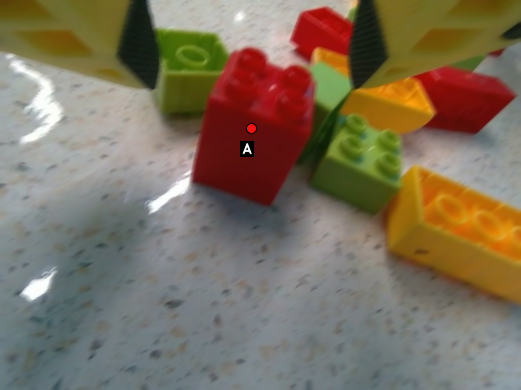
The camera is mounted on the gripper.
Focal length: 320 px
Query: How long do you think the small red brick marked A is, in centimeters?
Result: approximately 4.7 centimetres
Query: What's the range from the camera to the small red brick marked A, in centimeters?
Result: approximately 9.6 centimetres
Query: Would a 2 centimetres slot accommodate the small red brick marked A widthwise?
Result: no
